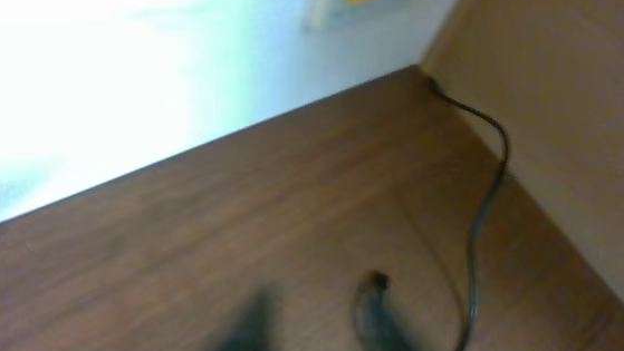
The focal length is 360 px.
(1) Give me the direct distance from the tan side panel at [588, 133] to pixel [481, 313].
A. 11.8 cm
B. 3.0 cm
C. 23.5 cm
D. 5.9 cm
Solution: C. 23.5 cm
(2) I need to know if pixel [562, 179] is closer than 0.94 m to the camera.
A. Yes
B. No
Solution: A. Yes
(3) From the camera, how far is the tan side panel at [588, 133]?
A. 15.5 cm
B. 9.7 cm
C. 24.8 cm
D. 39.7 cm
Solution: D. 39.7 cm
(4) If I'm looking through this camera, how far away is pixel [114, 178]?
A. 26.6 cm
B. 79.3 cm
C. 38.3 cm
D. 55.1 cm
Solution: C. 38.3 cm
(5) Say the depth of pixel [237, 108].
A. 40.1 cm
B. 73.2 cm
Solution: A. 40.1 cm
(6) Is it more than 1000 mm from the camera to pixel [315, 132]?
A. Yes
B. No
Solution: B. No
